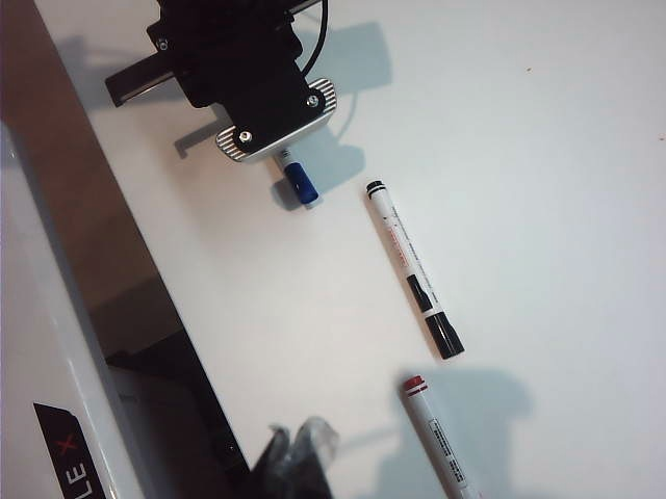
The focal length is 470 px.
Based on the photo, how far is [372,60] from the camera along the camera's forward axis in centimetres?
42.0

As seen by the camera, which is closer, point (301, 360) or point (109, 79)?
point (109, 79)

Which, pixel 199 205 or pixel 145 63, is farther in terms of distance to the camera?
pixel 199 205

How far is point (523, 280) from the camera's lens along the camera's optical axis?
35.6 centimetres

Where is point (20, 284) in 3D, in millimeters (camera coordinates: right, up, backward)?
(-260, -30, -388)

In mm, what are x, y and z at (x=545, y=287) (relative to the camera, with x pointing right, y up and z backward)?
(154, -29, -353)

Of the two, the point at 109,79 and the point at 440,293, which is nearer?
the point at 109,79

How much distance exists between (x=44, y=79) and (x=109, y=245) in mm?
590

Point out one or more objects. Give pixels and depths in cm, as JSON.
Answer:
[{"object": "blue marker", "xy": [300, 182], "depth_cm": 37.0}, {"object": "black marker", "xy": [414, 268], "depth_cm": 36.0}, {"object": "red marker", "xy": [443, 442], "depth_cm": 32.0}]

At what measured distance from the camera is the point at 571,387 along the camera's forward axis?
333 mm

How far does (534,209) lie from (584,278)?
6.3cm

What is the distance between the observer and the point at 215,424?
92.9 cm

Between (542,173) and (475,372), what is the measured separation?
16.7 centimetres

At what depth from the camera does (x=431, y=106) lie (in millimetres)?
403

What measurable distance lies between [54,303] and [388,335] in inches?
10.56

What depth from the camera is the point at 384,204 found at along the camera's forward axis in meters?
0.377

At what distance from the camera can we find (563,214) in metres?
0.367

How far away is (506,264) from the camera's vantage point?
0.360 metres
